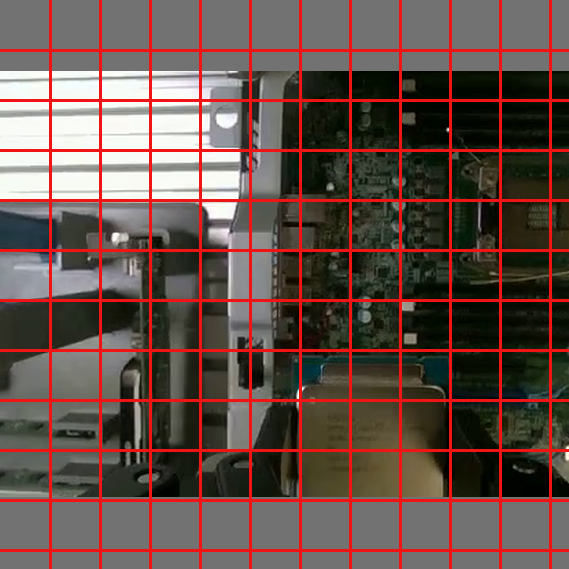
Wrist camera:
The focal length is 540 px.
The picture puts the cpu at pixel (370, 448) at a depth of 5.6 in.
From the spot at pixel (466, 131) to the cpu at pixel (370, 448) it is 10.0 in.
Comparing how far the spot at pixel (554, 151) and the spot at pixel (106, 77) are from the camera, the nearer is the spot at pixel (554, 151).
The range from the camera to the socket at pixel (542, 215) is 13.1 in.
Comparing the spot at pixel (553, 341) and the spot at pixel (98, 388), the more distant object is the spot at pixel (98, 388).
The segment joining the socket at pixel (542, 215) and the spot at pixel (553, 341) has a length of 3.2 in.
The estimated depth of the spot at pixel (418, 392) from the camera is 5.6 in.
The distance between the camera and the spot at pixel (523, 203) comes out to 13.1 in.
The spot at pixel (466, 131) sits 13.1 in from the camera.
